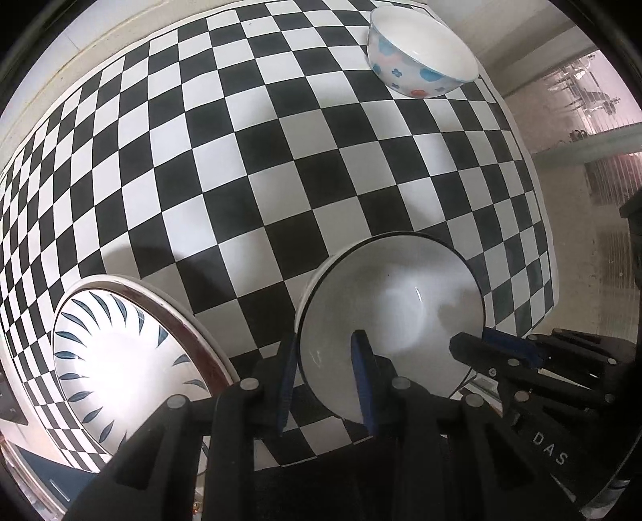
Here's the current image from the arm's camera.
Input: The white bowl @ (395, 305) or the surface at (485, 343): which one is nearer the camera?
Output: surface at (485, 343)
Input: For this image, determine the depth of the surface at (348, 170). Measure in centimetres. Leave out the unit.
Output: 19.1
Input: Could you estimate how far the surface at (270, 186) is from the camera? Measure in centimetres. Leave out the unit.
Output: 18.2
